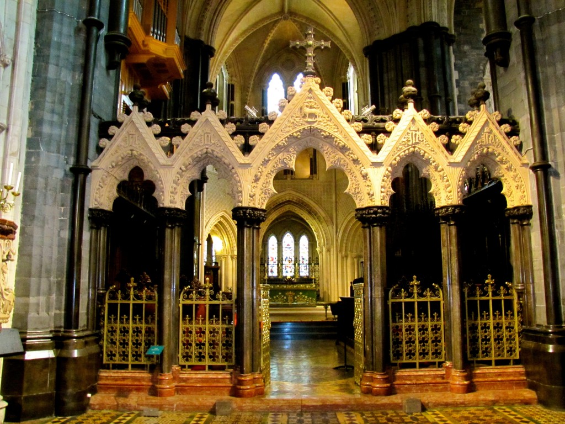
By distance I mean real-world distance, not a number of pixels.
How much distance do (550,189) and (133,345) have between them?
6.23 metres

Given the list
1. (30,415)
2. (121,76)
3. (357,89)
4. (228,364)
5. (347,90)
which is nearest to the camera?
(30,415)

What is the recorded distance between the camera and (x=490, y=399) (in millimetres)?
6555

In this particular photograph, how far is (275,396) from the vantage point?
21.9 ft

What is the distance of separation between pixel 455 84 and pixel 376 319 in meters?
8.87

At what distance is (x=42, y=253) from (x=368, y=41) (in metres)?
11.4

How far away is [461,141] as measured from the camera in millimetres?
7348

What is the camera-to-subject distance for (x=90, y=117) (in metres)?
6.86

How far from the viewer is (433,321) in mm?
7277

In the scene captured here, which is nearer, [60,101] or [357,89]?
[60,101]

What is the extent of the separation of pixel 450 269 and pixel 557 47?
137 inches

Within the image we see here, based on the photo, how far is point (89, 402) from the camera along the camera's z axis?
6.46 m

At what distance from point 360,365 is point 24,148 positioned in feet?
17.7

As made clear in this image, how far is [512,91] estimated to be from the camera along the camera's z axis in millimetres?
7605

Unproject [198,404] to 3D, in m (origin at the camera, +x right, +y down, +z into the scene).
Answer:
(-1.09, 2.49, 6.46)

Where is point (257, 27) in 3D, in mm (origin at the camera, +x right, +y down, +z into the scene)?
(-998, -7478, 20266)

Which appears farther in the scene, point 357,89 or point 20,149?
point 357,89

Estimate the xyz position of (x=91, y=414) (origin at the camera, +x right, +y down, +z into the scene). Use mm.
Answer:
(-2389, 2535, 6250)

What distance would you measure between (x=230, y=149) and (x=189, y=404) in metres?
3.52

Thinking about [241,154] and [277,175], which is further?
[277,175]

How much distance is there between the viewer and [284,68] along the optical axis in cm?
2480

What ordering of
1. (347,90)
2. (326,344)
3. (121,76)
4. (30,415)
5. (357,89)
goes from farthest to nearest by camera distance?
(347,90), (357,89), (326,344), (121,76), (30,415)

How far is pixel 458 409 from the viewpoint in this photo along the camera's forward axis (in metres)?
6.43
